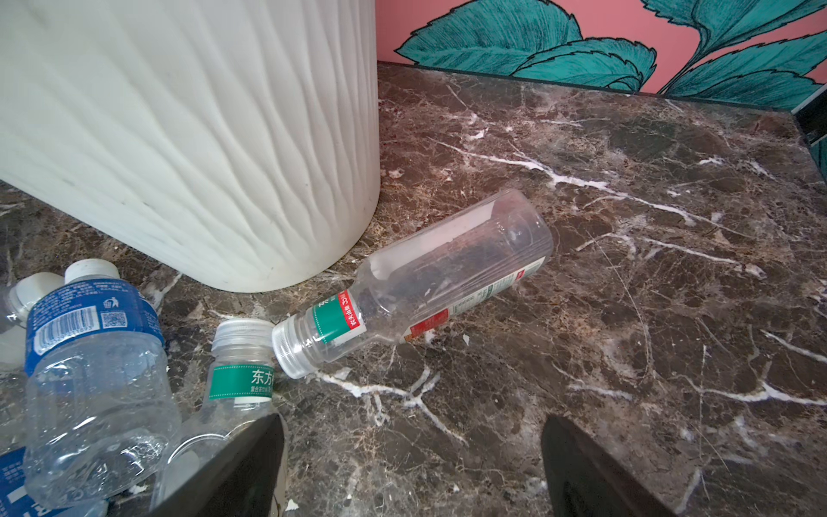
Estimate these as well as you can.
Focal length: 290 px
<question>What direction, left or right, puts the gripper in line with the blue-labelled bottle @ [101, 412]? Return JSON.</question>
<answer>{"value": "left"}</answer>
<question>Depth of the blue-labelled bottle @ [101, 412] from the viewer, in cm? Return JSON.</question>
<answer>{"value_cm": 15.3}</answer>
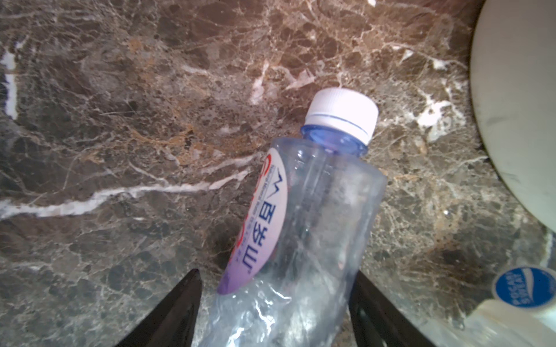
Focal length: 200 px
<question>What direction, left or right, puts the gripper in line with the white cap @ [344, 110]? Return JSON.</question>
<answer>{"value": "right"}</answer>
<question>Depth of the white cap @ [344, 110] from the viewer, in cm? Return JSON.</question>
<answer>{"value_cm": 8.3}</answer>
